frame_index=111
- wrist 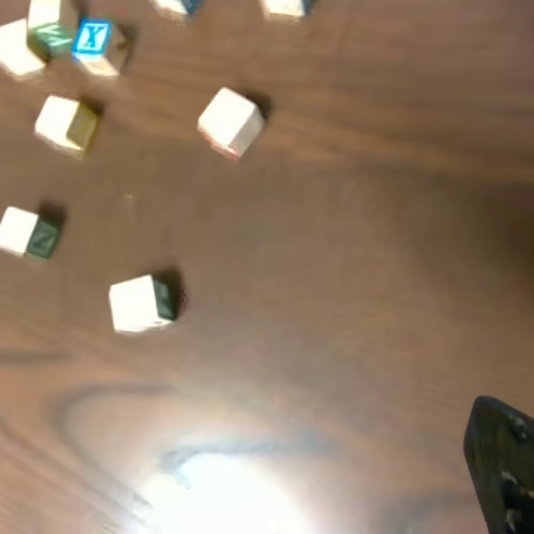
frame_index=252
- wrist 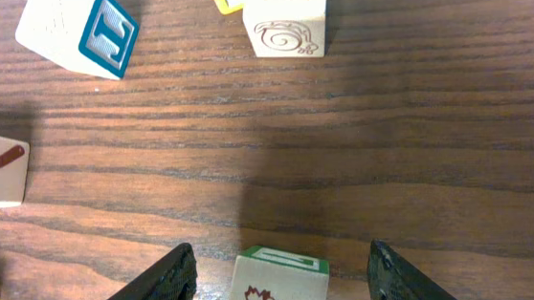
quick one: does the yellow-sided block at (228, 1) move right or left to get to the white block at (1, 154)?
left
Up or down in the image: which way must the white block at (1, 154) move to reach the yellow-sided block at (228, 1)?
up
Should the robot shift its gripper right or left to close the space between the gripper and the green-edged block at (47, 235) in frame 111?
left
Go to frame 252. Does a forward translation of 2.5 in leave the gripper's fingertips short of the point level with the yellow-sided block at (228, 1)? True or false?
true
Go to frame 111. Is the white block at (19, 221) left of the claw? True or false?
true
